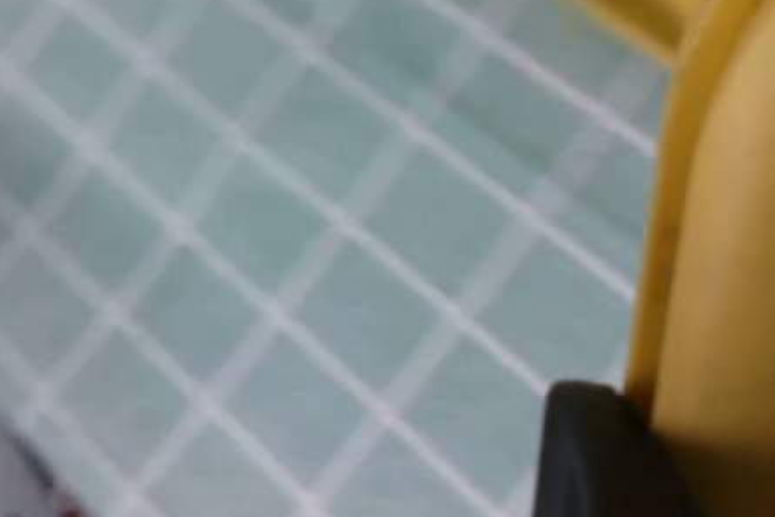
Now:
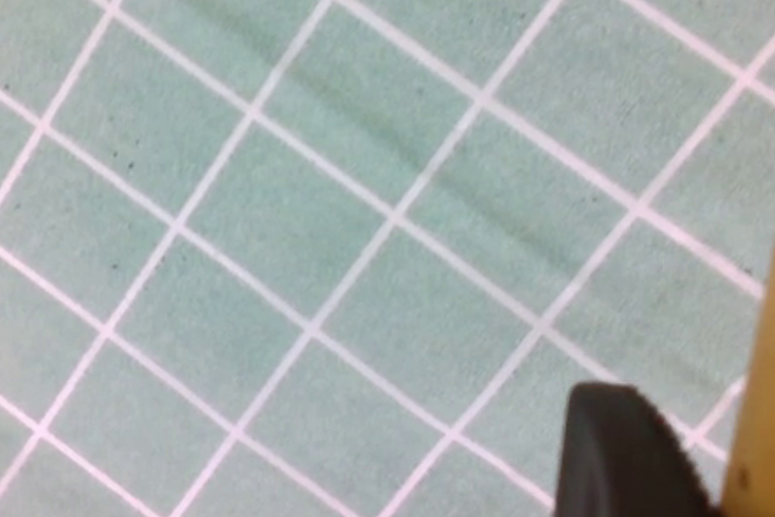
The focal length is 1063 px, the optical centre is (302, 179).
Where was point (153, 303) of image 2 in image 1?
out of view
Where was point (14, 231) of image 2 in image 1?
out of view
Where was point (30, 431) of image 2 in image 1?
out of view
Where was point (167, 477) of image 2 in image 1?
out of view
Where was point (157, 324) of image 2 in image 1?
out of view
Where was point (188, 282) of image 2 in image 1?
out of view
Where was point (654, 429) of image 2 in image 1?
on the gripper
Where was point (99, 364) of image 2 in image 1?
out of view
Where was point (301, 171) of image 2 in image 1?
out of view
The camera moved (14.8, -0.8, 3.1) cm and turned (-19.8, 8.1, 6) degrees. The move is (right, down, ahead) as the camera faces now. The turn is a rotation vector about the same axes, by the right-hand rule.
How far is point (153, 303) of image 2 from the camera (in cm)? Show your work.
Same point in image 1: out of view, so can't triangulate
Depth ≈ 31.4 cm
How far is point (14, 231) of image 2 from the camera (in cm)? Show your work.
Same point in image 1: out of view, so can't triangulate
Depth ≈ 31.9 cm
